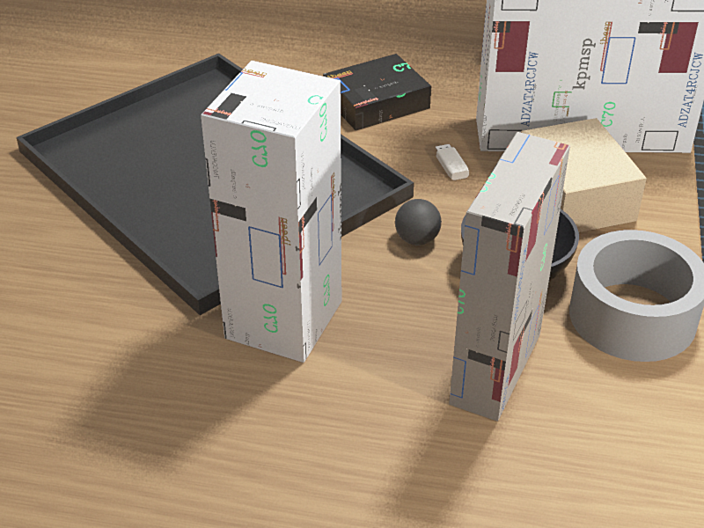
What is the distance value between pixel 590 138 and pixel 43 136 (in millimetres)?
513

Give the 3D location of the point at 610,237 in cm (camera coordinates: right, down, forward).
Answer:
(20.7, -2.1, 88.2)

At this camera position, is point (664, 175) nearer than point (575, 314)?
No

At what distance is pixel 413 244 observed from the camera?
936mm

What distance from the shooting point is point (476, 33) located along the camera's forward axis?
122.2 centimetres

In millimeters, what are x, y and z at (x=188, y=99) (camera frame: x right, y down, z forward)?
(-165, -167, 1115)

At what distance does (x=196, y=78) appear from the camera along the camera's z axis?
1.14m

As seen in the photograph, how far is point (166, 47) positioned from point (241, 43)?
81 millimetres

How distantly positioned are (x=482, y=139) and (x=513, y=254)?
365 mm

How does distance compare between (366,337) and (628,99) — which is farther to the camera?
(628,99)

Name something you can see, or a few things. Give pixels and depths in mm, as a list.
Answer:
- ball (418,222): 921 mm

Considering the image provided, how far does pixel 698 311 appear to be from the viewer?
2.729 feet

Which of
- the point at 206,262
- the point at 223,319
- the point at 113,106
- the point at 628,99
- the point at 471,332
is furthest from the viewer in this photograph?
the point at 113,106

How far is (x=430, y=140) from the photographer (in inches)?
41.98

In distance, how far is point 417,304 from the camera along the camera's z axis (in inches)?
35.14

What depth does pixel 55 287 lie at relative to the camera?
908 millimetres

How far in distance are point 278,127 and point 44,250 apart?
1.063ft

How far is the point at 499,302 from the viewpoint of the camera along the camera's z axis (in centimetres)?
72.6
